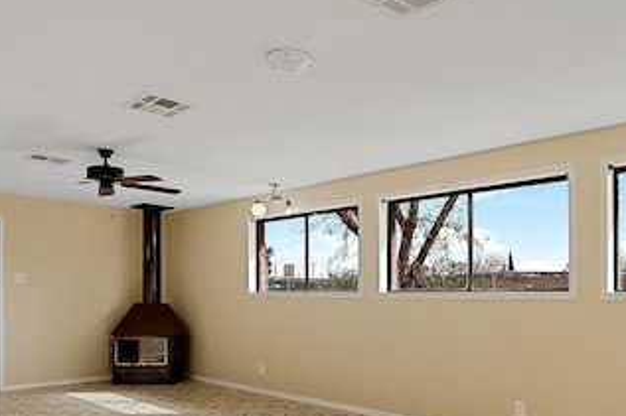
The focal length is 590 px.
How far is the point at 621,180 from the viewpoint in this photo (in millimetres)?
4318

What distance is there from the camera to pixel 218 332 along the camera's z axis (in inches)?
303

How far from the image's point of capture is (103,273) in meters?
8.20

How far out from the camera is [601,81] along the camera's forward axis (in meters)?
3.41

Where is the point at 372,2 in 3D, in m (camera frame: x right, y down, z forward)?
(0.25, -0.84, 2.58)

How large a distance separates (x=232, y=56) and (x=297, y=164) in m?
2.52

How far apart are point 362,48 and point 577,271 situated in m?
2.53

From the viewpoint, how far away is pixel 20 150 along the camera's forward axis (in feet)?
17.1

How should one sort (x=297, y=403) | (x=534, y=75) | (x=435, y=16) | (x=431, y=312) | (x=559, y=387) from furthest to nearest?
(x=297, y=403) > (x=431, y=312) > (x=559, y=387) > (x=534, y=75) > (x=435, y=16)

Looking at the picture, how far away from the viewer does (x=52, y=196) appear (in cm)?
758

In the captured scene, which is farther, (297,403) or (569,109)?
(297,403)

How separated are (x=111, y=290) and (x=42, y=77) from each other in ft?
17.4

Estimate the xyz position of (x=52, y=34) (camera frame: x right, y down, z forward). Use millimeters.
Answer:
(-1214, -792, 2923)

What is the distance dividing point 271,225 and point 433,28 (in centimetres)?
492

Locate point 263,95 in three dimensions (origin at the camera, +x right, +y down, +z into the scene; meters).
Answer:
(-0.30, -0.67, 3.73)

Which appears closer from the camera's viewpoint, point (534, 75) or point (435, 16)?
point (435, 16)

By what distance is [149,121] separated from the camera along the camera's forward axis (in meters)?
4.31

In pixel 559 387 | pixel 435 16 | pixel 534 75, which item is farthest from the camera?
pixel 559 387

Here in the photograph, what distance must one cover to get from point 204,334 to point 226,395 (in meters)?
1.28

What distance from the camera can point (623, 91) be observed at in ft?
11.7

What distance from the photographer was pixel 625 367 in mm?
3988

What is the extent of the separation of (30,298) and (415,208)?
16.5 ft

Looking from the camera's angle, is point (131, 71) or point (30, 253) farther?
point (30, 253)
